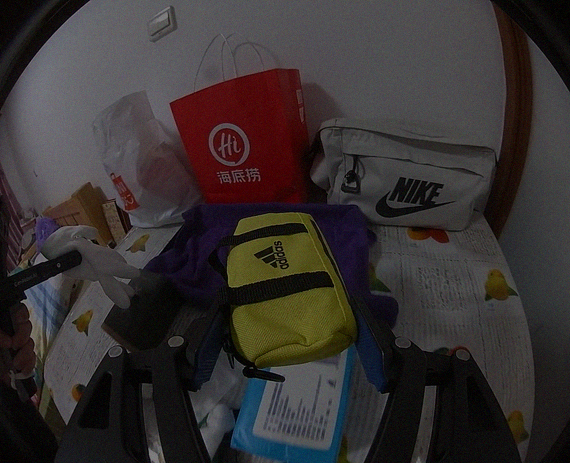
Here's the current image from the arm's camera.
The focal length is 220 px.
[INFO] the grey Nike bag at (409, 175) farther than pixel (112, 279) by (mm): 81
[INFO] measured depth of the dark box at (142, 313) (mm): 227
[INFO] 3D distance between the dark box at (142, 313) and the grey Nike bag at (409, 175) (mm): 429
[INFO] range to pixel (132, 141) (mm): 317
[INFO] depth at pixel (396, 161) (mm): 294
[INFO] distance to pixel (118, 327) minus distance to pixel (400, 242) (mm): -124
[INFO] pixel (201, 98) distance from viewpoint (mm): 301
